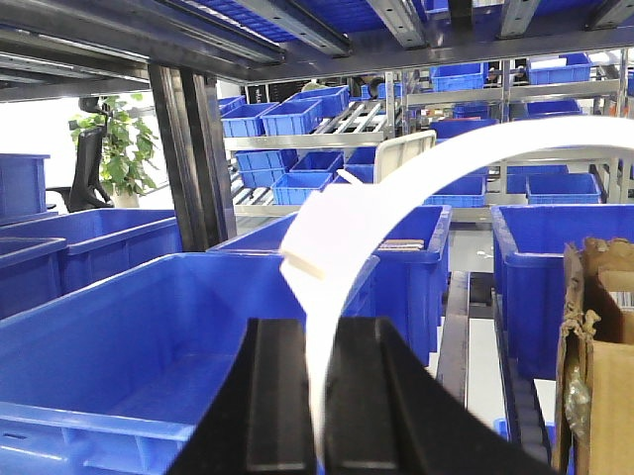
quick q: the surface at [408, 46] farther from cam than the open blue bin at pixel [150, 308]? Yep.
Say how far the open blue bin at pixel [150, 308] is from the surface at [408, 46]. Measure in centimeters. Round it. ~61 cm
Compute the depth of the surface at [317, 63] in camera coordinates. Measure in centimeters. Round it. Maybe 93 cm.
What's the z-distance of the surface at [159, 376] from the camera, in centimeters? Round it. About 67 cm.
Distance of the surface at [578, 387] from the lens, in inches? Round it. Looks like 13 in.
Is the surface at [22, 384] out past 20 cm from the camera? Yep.
